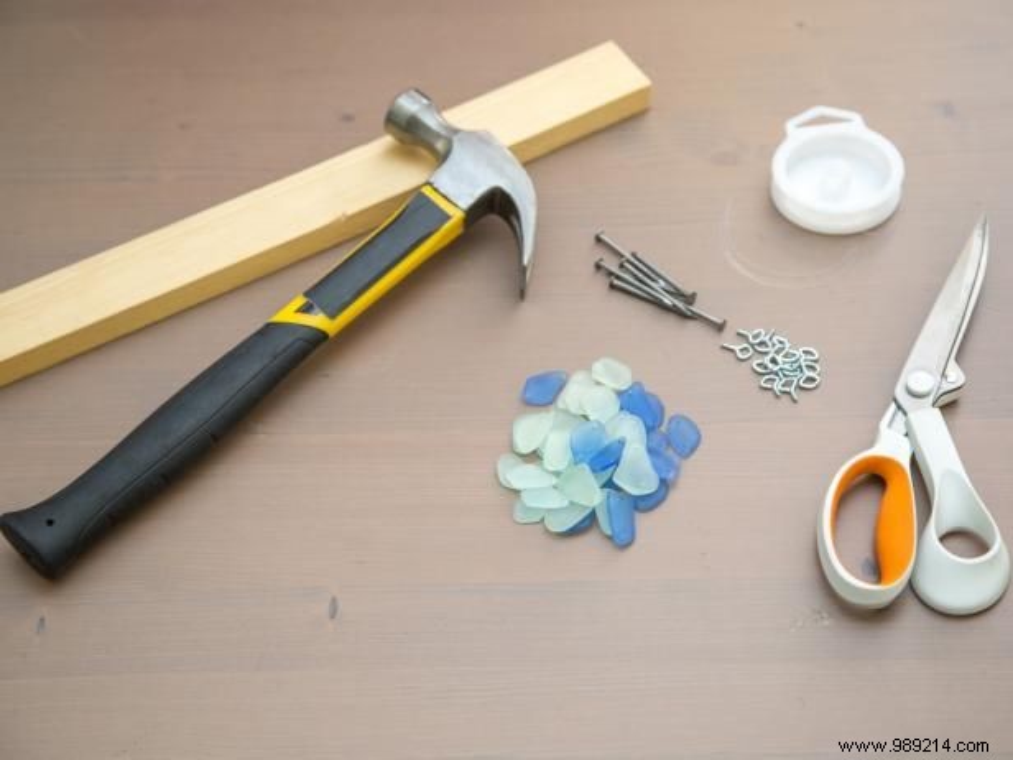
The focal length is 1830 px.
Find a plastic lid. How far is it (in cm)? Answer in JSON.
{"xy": [836, 173], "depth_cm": 102.4}
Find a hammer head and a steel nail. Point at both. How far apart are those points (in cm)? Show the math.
Hammer head: pixel (469, 170), depth ≈ 98.5 cm
Steel nail: pixel (647, 268), depth ≈ 98.9 cm
Offset across the image ≈ 11.0 cm
Depth offset = 98.9 - 98.5 = 0.4 cm
Total distance = √(offset across the image² + depth offset²) = √(11.0² + 0.4²) = 11.0 cm
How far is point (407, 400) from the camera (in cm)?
95.6
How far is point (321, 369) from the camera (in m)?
0.969
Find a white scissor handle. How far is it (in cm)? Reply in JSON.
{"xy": [954, 517], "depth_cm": 88.3}
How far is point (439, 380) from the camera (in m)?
0.962
